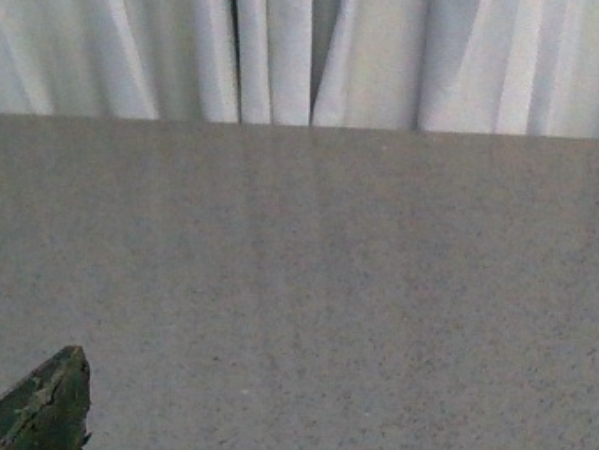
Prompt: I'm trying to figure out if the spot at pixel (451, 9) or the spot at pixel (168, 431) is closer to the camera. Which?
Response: spot at pixel (168, 431)

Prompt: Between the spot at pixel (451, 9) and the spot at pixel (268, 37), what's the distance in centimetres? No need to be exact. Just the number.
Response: 17

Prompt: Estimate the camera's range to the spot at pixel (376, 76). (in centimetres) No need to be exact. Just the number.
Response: 66

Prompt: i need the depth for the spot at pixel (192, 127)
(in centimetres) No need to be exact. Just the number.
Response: 71

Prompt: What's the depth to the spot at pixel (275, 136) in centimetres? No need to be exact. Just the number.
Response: 68

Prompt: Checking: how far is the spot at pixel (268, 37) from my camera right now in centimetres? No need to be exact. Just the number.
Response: 64

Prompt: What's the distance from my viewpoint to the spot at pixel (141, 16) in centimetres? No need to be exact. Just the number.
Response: 69

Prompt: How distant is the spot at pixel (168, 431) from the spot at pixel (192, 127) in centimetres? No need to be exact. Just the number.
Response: 39

